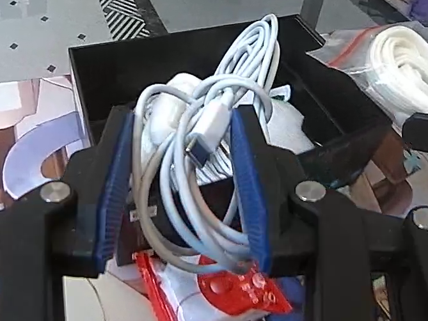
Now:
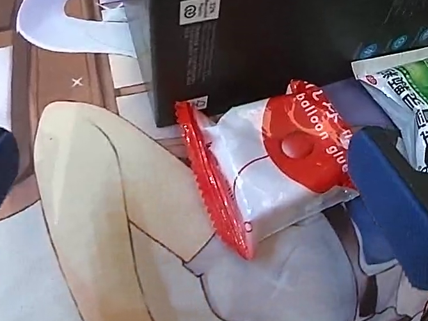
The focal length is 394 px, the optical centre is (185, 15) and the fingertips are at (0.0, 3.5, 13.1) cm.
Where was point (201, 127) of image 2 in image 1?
[154, 272]
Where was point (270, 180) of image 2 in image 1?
[202, 307]
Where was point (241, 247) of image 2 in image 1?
out of view
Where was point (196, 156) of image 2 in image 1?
[151, 292]
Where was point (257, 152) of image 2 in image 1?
[192, 289]
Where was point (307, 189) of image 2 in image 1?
[226, 314]
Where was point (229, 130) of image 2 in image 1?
[173, 275]
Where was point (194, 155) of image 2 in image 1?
[150, 291]
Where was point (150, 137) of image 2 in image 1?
[119, 279]
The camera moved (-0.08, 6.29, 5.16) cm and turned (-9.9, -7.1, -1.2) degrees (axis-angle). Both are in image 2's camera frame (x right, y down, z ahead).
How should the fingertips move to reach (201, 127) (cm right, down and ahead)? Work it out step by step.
Same point in image 1: (154, 272)
Lens distortion: too large to triangulate
Depth by eye ~ 14.1 cm
Right of the camera = (x - centre x) * depth / focal length = (201 - 185) * 14.1 / 394 = 0.6 cm
Down from the camera = (y - centre y) * depth / focal length = (127 - 15) * 14.1 / 394 = 4.0 cm
From the fingertips = (right, down, depth) - fingertips = (0.6, 4.0, 14.1) - (0.0, 3.5, 13.1) = (0.6, 0.5, 1.0) cm
Is that point where the fingertips would close? maybe
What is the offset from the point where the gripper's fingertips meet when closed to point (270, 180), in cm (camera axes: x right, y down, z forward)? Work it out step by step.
Same point in image 1: (202, 307)
Lens distortion: too large to triangulate
Depth by eye ~ 12.1 cm
Right of the camera ~ 2.8 cm
Down from the camera ~ 5.5 cm
From the fingertips = (right, down, depth) - fingertips = (2.8, 5.5, 12.1) - (0.0, 3.5, 13.1) = (2.8, 2.0, -1.0) cm
Is that point where the fingertips would close? maybe
